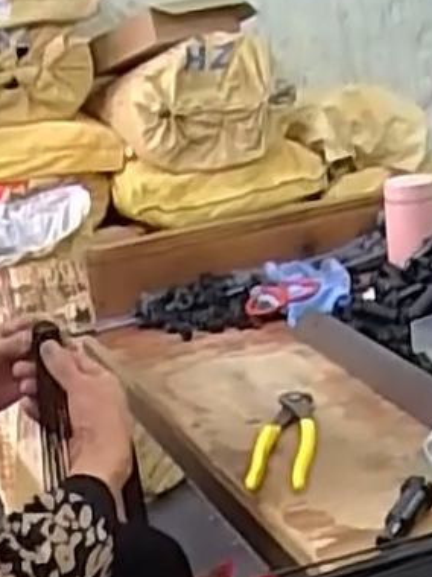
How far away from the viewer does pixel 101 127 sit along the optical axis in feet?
7.408

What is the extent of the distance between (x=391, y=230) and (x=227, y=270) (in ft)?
0.670

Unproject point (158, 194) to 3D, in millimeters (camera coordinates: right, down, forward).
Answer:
(-126, -205, 2247)

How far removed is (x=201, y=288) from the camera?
1.155 m

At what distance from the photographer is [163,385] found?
1.000m

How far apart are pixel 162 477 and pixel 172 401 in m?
1.309

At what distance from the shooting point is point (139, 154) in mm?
2249

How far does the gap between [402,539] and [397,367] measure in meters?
0.274

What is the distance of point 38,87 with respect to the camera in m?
2.275

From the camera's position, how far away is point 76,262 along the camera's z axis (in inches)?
75.80

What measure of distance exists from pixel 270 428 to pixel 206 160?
57.38 inches

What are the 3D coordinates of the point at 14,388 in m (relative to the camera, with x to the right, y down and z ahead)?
(-0.189, 0.094, 0.939)

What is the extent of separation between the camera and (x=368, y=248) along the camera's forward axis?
4.062 feet

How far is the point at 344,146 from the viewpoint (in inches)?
90.12

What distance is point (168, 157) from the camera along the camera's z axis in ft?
7.232

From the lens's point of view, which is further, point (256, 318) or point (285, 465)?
point (256, 318)

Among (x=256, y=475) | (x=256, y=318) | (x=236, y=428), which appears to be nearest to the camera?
(x=256, y=475)

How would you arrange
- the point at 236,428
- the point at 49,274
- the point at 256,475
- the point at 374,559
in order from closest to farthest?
1. the point at 374,559
2. the point at 256,475
3. the point at 236,428
4. the point at 49,274

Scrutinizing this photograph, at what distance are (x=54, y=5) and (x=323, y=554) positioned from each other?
1821 mm

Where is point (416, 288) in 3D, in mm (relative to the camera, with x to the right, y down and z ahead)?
(202, 1, 1030)

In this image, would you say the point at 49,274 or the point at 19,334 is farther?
the point at 49,274

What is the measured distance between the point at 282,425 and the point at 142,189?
148.0 centimetres

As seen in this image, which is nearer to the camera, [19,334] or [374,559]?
[374,559]
